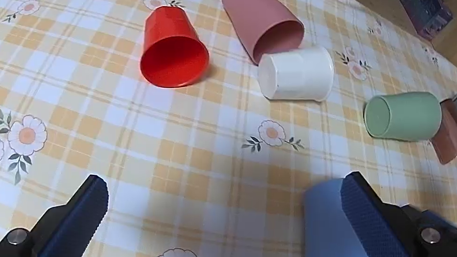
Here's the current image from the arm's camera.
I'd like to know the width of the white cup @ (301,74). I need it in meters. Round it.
approx. 0.05 meters
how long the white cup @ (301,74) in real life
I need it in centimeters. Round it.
approx. 8 centimeters
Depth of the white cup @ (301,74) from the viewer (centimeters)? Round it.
approx. 29 centimeters
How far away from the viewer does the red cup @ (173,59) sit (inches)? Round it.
approx. 12 inches
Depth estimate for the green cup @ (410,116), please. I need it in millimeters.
approx. 311 millimeters
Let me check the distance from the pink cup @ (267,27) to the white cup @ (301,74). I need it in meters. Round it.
approx. 0.06 meters
